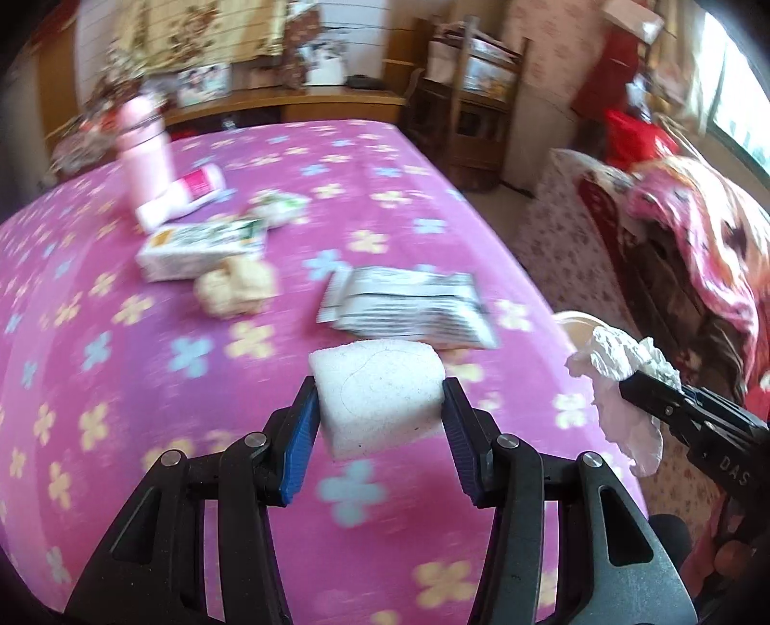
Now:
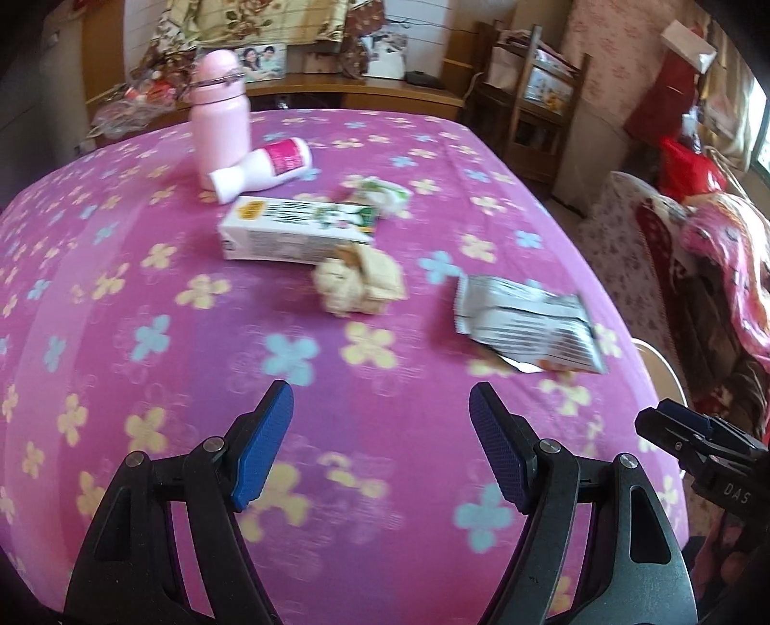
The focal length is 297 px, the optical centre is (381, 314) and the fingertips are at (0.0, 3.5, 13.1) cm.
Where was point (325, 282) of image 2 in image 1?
[202, 292]
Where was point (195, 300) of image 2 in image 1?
[127, 317]
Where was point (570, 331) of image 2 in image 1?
[443, 309]
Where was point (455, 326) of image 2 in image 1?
[318, 316]
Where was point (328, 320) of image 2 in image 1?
[218, 323]
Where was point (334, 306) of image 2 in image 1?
[212, 311]
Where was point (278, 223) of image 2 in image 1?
[178, 247]
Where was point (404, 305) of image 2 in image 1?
[283, 302]
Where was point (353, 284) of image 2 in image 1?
[228, 290]
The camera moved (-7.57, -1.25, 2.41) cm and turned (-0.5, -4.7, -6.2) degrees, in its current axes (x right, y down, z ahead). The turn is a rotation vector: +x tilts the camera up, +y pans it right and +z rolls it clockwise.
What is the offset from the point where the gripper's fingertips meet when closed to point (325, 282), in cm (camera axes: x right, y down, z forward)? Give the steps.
Same point in image 1: (202, 292)
Lens distortion: too large to triangulate
Depth: about 17.5 cm
Right of the camera = (x - centre x) * depth / focal length = (325 - 381) * 17.5 / 297 = -3.3 cm
Down from the camera = (y - centre y) * depth / focal length = (282 - 314) * 17.5 / 297 = -1.9 cm
From the fingertips = (right, down, depth) - fingertips = (-3.3, -1.9, 17.5) - (0.0, 3.5, 13.1) = (-3.3, -5.4, 4.4) cm
Is that point where the fingertips would close? no
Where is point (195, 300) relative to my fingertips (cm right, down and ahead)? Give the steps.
Same point in image 1: (127, 317)
Lens distortion: too large to triangulate
Depth: about 19.6 cm
Right of the camera: about -14.3 cm
Down from the camera: about -1.1 cm
From the fingertips = (right, down, depth) - fingertips = (-14.3, -1.1, 19.6) - (0.0, 3.5, 13.1) = (-14.3, -4.6, 6.5) cm
Is that point where the fingertips would close? no
